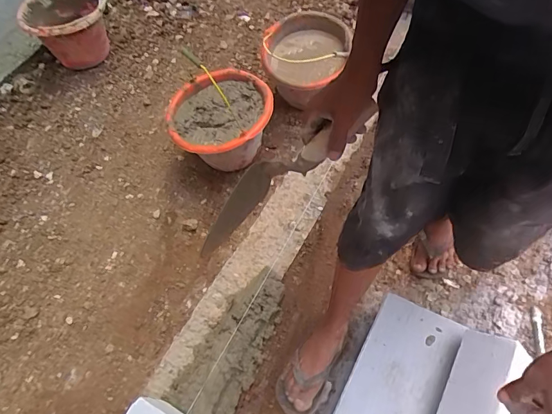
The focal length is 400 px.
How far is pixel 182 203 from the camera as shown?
3.767 feet

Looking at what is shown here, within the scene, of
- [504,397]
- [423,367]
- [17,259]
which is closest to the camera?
[504,397]

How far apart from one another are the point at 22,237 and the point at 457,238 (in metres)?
1.10

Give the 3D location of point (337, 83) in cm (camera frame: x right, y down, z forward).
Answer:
(7.4, -14.9, 48.4)

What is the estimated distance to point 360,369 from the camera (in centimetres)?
81.7

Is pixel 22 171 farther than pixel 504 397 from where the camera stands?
Yes

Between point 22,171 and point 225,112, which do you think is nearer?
point 225,112

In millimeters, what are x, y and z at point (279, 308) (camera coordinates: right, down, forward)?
(8, 247, 965)

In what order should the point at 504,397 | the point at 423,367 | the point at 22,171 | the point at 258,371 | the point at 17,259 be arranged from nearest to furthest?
the point at 504,397 → the point at 423,367 → the point at 258,371 → the point at 17,259 → the point at 22,171

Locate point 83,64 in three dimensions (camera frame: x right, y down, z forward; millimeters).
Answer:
(-662, -491, 1374)

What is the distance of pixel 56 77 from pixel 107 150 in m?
0.36

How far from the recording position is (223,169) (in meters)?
1.18

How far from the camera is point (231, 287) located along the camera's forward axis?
3.292 ft

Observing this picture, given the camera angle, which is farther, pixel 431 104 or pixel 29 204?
pixel 29 204

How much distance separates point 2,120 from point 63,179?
12.96 inches

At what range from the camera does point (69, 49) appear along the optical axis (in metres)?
1.35

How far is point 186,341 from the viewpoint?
93.7 centimetres

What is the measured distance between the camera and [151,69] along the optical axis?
1383 mm

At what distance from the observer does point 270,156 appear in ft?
3.96

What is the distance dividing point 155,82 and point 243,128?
0.49 meters

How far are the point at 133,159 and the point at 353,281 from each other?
80.7 cm

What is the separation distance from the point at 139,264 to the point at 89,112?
0.59 metres

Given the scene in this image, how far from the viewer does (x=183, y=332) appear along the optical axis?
948 millimetres
